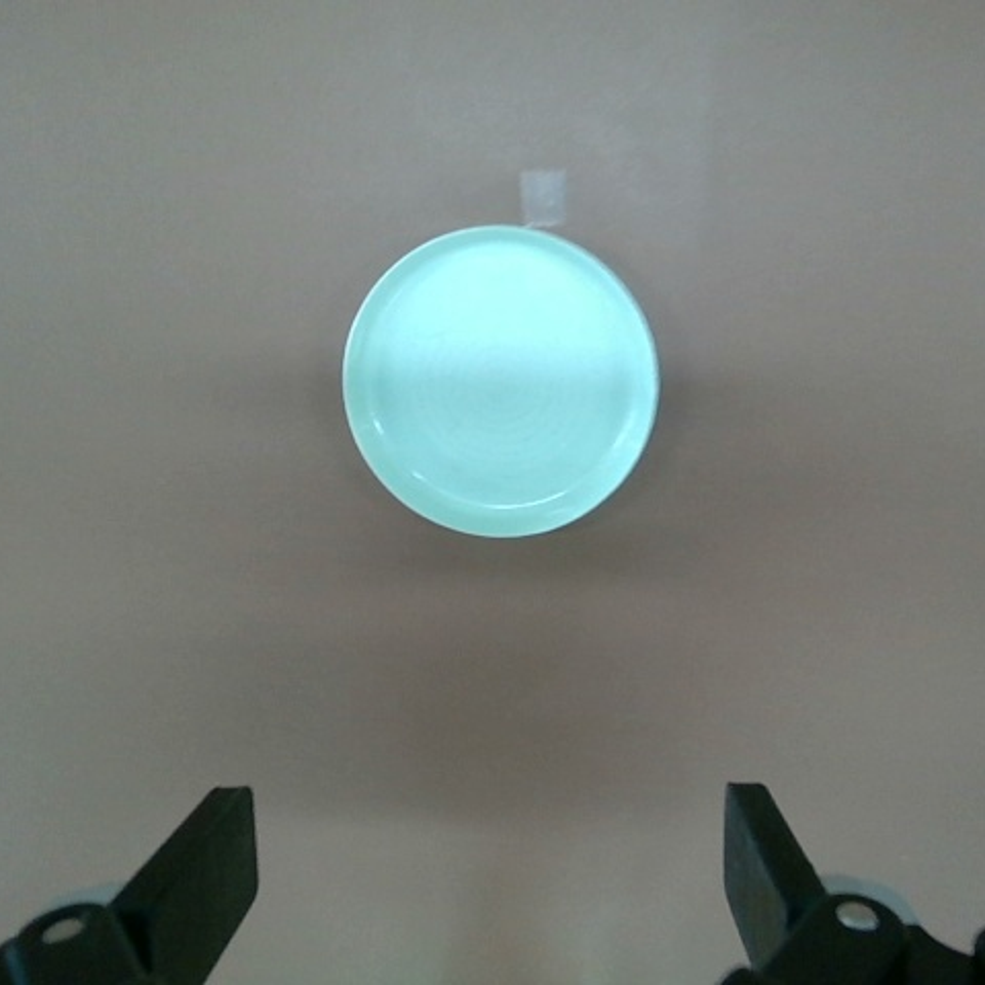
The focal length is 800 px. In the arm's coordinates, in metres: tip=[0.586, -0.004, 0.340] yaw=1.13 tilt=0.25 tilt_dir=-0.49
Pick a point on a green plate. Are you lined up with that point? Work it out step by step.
Green plate: at (503, 382)
Going straight down, the gripper lands at: (527, 418)
Error right in the picture ≈ -0.014 m
Error up in the picture ≈ 0.022 m
Picture right, in the arm's axes = (cos(yaw), sin(yaw)) = (cos(1.13), sin(1.13)) = (0.427, 0.904)
Picture up, in the arm's axes = (-sin(yaw), cos(yaw)) = (-0.904, 0.427)
Move = error right * picture right + error up * picture up = -0.014 * (0.427, 0.904) + 0.022 * (-0.904, 0.427) = (-0.026, -0.003) m
New position = tip + move = (0.586, -0.004) + (-0.026, -0.003) = (0.560, -0.007) m
Distance to move = sqrt((-0.026)^2 + (-0.003)^2) = 0.026 m
Lined up (within 0.02 m)? 0.026 >= 0.02, so no
